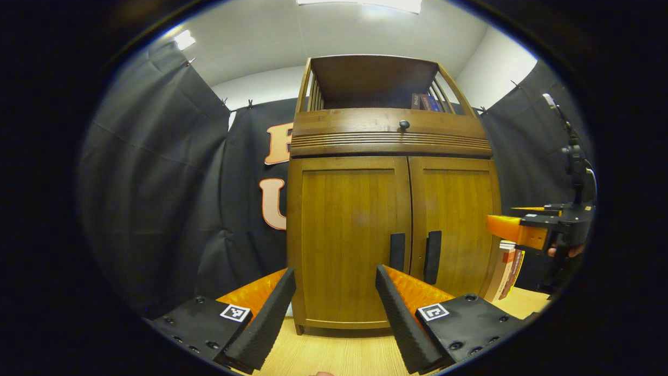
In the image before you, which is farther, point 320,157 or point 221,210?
point 221,210

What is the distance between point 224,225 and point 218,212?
9.8 cm

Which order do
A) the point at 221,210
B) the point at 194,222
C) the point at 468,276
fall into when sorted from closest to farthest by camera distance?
the point at 468,276 < the point at 194,222 < the point at 221,210

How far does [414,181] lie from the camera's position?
35.8 centimetres

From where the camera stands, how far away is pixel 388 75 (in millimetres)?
611

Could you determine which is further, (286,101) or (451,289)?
(286,101)

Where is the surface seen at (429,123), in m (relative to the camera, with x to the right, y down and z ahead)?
(0.253, -0.196, 0.379)

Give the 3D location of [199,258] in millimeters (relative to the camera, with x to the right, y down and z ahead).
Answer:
(-704, 411, 629)

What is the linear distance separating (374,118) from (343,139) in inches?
4.21

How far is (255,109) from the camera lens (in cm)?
105.9

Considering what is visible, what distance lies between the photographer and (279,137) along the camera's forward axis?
94.8 cm

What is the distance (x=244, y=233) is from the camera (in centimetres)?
91.7

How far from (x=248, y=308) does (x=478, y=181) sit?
0.499 metres

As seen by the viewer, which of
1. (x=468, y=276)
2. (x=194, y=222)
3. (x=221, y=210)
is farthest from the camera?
(x=221, y=210)

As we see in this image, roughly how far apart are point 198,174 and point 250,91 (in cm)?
97.4

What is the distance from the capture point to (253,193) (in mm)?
948

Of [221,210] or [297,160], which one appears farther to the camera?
[221,210]

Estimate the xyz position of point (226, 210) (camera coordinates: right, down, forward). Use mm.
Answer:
(-636, 148, 879)

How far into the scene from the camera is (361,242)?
0.356 meters

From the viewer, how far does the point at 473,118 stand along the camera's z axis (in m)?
0.362

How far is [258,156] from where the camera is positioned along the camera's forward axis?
0.966m

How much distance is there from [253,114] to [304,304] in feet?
4.205

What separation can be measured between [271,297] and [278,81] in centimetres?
165.2
